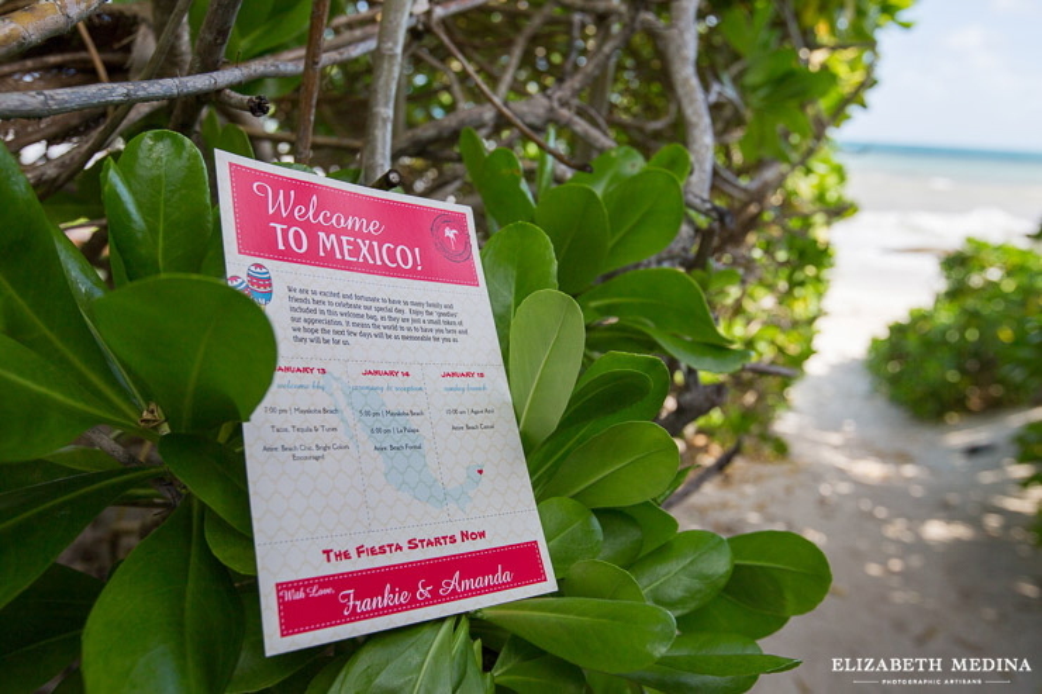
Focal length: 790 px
**Along whichever side is longest, how long is the printed itinerary card at (x=373, y=410)? Answer in a sentence.**
Taking its longest dimension, the printed itinerary card at (x=373, y=410) measures about 0.180m.

**Looking at this picture, how long is the glossy leaf at (x=589, y=629)? Answer in a sentence.**
A ruler laid along the glossy leaf at (x=589, y=629) would read about 0.073m.

**The pink footer banner at (x=404, y=587) — real length? Answer in a sentence.**
End to end, the pink footer banner at (x=404, y=587) spans about 0.099m.

**Would you say the printed itinerary card at (x=373, y=410) is wider than 0.3m?**
no

**Please work out how wide the thin twig at (x=503, y=106) is. Answer in a sentence.**
The thin twig at (x=503, y=106) measures 0.005m across.

